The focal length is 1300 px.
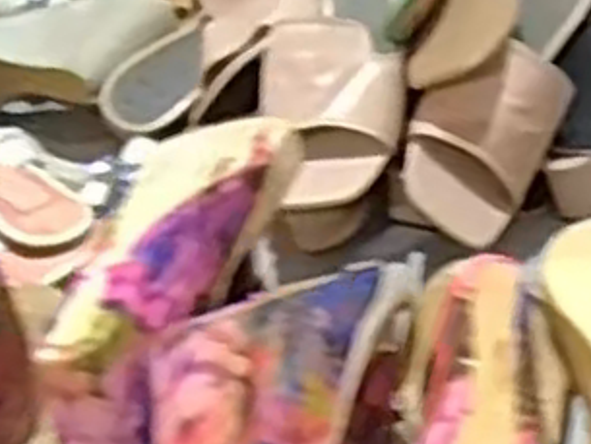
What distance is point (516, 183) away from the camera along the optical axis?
87.2 centimetres

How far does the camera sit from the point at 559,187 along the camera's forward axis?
35.06 inches

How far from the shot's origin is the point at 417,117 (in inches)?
34.51

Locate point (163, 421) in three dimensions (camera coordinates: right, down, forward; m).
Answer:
(-0.050, 0.078, 0.526)

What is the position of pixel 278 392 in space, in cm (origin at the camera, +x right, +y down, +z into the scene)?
(-0.6, 6.9, 53.7)

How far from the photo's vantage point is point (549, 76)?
2.817 ft

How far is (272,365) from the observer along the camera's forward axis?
0.541 metres

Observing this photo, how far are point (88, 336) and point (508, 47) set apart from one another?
40.5 cm

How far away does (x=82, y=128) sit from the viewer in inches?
43.21

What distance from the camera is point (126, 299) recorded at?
581mm

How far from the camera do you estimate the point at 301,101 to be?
881mm

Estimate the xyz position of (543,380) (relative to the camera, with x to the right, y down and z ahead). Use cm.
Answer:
(11.8, 7.6, 61.5)

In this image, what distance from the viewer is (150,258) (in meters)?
0.600
